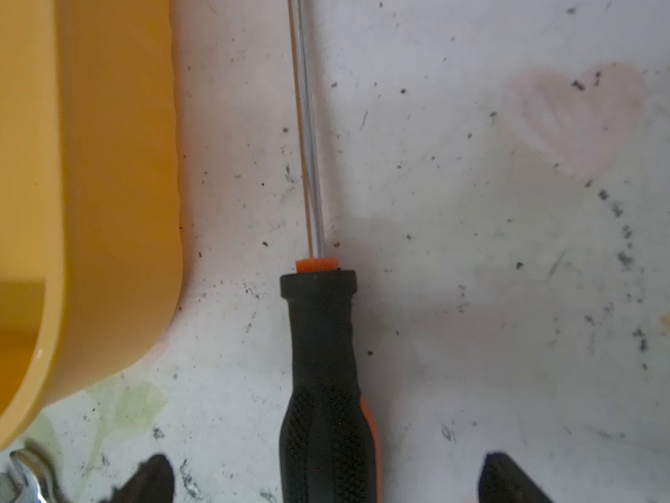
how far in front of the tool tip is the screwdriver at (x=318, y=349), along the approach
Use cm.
3.3

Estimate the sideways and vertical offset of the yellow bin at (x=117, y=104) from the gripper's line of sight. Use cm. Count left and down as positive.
(+6.1, -6.2)

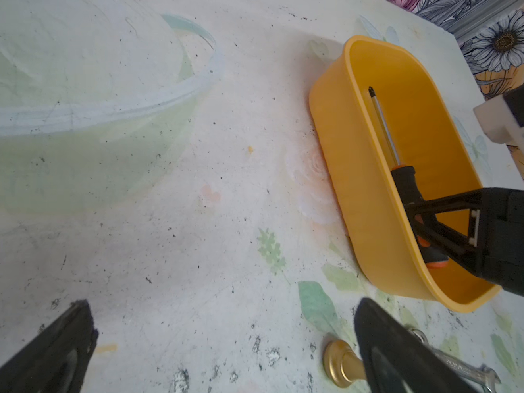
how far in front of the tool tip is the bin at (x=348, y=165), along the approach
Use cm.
16.5

